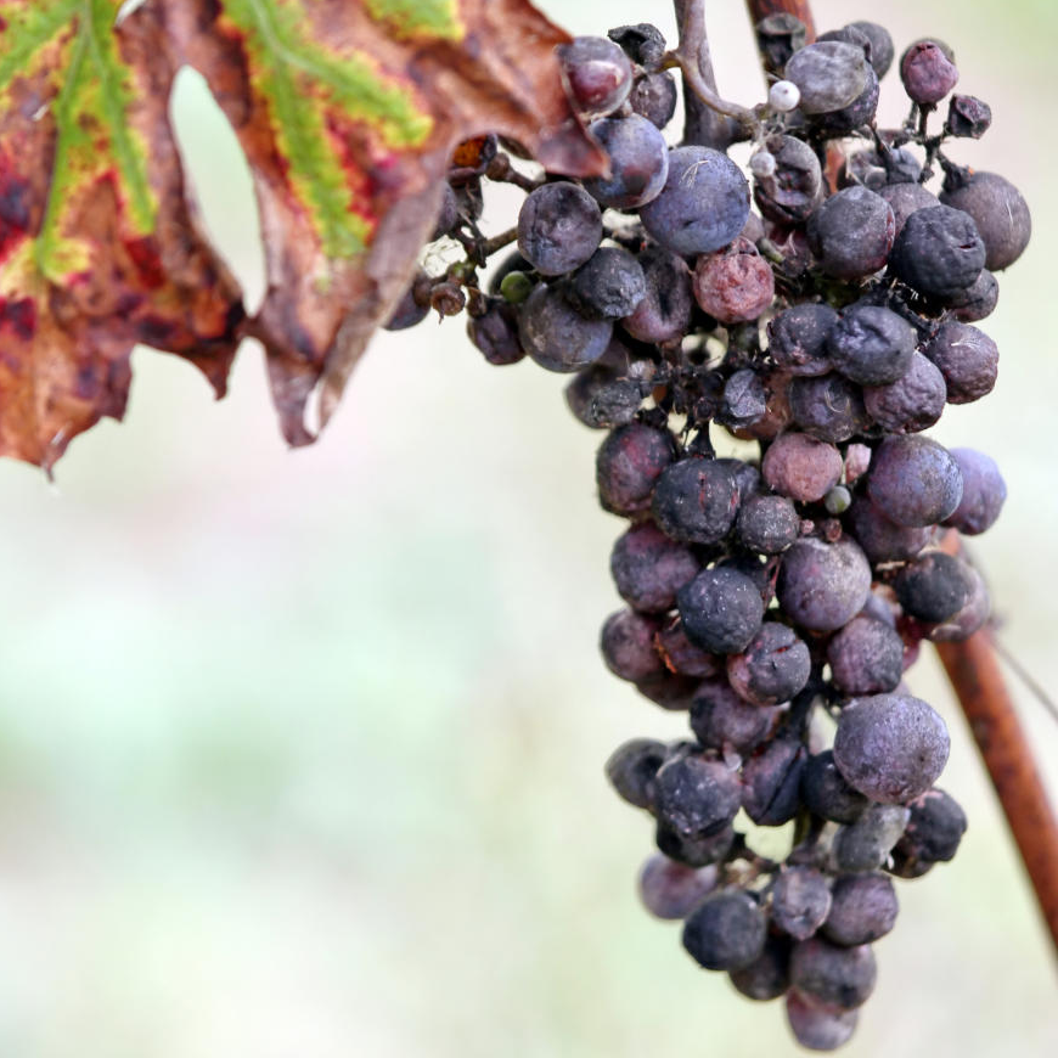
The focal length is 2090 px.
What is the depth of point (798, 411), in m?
0.265
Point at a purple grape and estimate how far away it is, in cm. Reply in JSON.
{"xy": [890, 747], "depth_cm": 26.9}
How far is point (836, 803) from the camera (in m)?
0.280
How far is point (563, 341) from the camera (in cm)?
26.4
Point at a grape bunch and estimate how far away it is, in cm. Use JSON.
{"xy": [769, 467], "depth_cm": 27.0}
